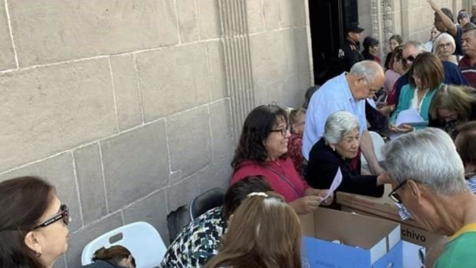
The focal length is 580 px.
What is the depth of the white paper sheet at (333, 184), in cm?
301.2
